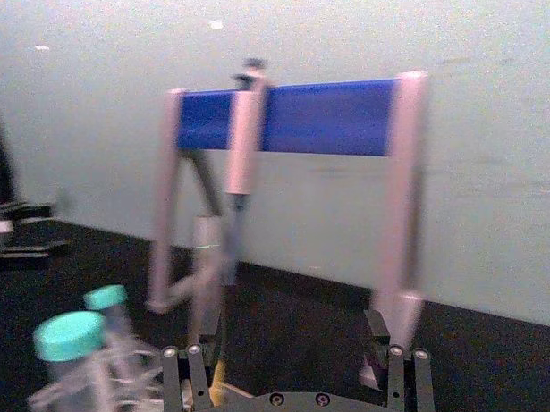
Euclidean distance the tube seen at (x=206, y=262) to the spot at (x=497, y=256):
35 cm
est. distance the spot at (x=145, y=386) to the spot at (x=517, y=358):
34 cm
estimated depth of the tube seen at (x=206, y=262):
21 cm
